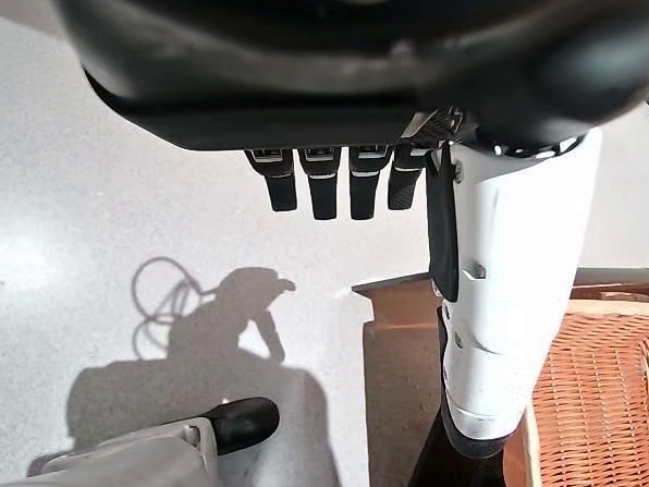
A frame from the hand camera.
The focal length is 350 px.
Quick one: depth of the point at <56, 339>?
Somewhere near 0.502 m.
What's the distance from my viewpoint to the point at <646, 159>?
Roughly 1.121 m from the viewpoint.
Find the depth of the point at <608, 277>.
Roughly 0.387 m from the viewpoint.
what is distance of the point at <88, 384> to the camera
Roughly 0.495 m from the viewpoint.
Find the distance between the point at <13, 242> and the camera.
Roughly 0.529 m.
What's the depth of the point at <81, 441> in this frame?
Approximately 0.473 m.
